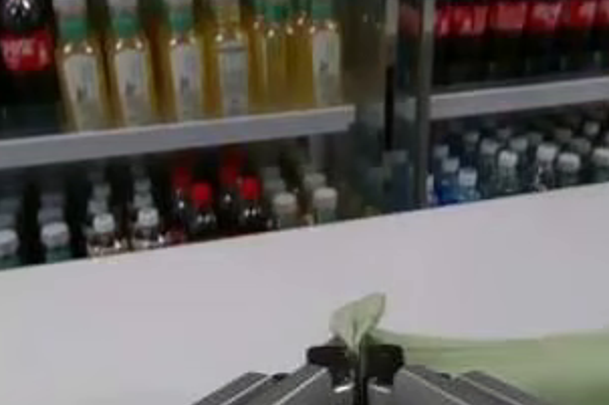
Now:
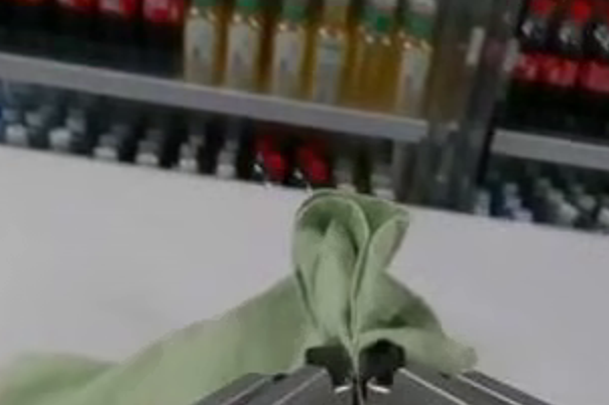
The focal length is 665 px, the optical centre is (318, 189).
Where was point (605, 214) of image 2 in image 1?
[542, 151]
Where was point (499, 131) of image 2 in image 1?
[431, 98]
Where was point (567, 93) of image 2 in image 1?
[481, 41]
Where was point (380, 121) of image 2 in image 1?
[303, 118]
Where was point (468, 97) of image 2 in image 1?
[390, 69]
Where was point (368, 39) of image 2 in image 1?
[268, 33]
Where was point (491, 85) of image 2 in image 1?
[410, 51]
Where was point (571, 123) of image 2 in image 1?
[491, 70]
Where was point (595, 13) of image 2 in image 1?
out of view
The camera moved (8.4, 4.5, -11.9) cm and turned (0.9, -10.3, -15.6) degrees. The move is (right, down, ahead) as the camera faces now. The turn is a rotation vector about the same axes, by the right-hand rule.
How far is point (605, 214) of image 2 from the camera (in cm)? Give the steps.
In image 1: (542, 151)
Lens distortion: small
Corrected for the turn = (542, 151) rotated by (-0.9, 10.3, 15.6) degrees = (685, 242)
Parallax in x = 685 - 605 = 80 px
Pixels from centre = 685 - 318 = 367 px
Depth = (focal length * move right - pixels from centre * move ahead) / parallax = (665 * 8.4 - 367 * (-11.9)) / 80 = (5586 - (-4367.3)) / 80 = 9953.3 / 80 = 124.4 cm
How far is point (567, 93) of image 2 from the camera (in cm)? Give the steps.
In image 1: (481, 41)
Lens distortion: small
Corrected for the turn = (481, 41) rotated by (-0.9, 10.3, 15.6) degrees = (649, 111)
Parallax in x = 649 - 567 = 82 px
Pixels from centre = 649 - 318 = 331 px
Depth = (focal length * move right - pixels from centre * move ahead) / parallax = (665 * 8.4 - 331 * (-11.9)) / 82 = (5586 - (-3938.9)) / 82 = 9524.9 / 82 = 116.2 cm
